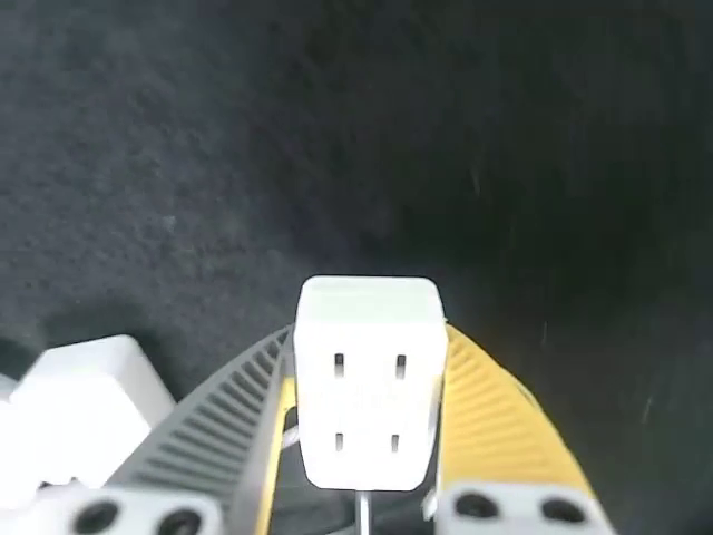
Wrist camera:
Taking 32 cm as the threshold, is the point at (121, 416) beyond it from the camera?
no
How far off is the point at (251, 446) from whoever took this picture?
8.9 cm
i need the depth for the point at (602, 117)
11.4 cm
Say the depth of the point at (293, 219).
12.6 cm
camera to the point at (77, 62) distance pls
10.6 cm
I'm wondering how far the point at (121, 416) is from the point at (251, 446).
6.5 cm
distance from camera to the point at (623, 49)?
10.6 cm
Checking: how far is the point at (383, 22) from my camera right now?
10.3 cm
